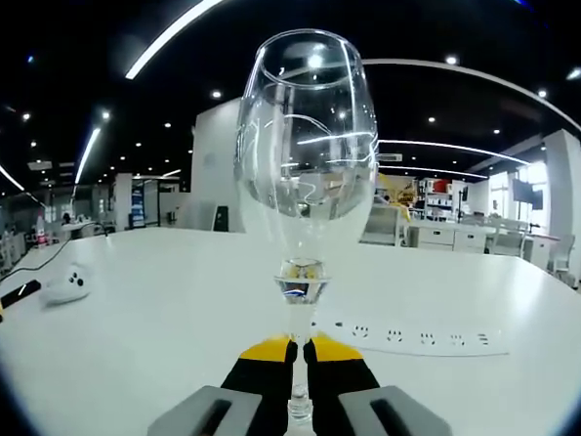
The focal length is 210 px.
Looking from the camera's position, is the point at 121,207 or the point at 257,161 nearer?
the point at 257,161

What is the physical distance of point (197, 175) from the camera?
105.34 inches

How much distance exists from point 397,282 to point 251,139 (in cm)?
41.4

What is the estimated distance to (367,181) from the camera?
0.08m

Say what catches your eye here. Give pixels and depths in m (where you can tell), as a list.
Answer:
- table (159,312): 0.236 m
- stemmed glass (306,175)

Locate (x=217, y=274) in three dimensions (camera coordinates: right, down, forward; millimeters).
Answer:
(-160, 120, 417)

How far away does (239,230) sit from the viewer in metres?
2.07

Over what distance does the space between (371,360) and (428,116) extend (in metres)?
4.08

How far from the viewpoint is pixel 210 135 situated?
8.606 feet

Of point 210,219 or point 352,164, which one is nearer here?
point 352,164

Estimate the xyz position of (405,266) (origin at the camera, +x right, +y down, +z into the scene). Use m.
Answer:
(0.302, 0.123, 0.470)

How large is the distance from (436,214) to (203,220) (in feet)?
14.96

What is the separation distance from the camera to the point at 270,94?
71 mm

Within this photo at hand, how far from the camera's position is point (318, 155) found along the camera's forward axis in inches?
2.78

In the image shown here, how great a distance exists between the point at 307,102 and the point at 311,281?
0.230ft

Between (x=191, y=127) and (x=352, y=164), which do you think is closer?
(x=352, y=164)

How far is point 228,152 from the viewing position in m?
2.33

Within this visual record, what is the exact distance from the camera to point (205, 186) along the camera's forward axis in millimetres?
2514
